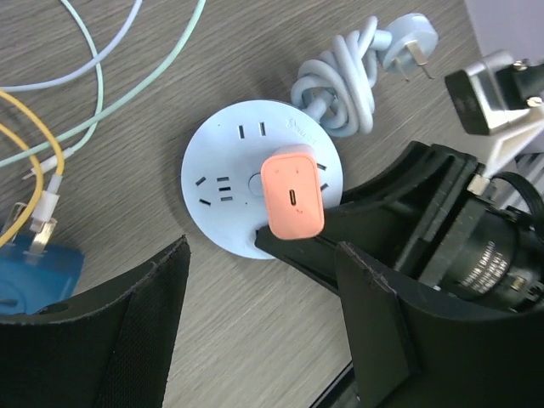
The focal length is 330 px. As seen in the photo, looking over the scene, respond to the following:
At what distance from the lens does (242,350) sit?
0.262 m

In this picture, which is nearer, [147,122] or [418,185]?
[418,185]

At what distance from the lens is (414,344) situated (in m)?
0.072

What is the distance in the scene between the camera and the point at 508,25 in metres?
0.381

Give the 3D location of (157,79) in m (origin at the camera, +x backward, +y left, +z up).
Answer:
(-0.221, 0.077, 0.084)

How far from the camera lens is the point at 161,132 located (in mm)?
224

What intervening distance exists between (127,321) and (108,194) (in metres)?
0.153

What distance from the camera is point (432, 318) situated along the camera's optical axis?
0.064 meters

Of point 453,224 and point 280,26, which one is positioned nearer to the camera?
point 453,224

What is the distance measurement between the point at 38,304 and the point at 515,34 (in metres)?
0.513

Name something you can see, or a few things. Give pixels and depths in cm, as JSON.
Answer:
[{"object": "blue adapter", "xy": [35, 272], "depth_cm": 14.8}, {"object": "round light-blue socket", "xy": [229, 171], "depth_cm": 20.4}, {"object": "salmon plug", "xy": [294, 195], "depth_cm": 15.6}]

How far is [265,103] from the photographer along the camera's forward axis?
19.4cm

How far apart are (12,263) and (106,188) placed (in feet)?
0.253

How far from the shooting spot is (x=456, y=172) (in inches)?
6.47

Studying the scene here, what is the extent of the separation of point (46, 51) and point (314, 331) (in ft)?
0.919

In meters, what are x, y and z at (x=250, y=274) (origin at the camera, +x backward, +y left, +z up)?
(-0.261, 0.018, -0.053)

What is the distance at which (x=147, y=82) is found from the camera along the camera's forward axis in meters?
0.160

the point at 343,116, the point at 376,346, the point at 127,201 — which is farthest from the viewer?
the point at 127,201
